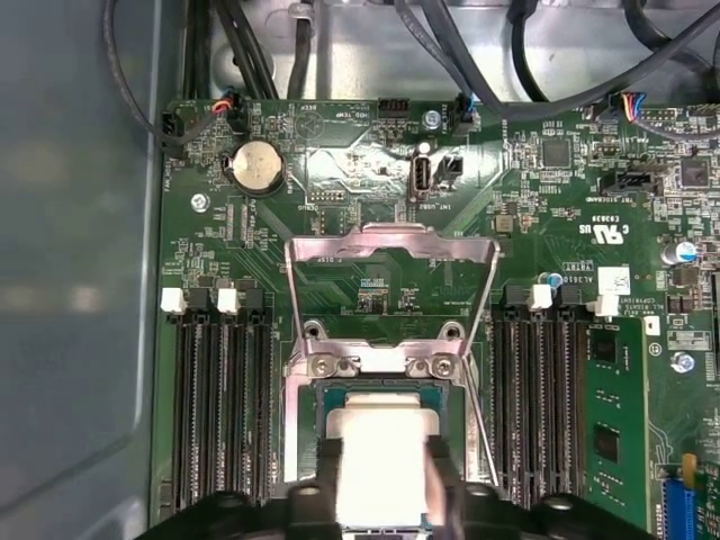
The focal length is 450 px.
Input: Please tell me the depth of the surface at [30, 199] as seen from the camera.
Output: 112 mm
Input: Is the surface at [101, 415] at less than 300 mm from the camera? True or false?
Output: True
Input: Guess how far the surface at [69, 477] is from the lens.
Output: 128 mm
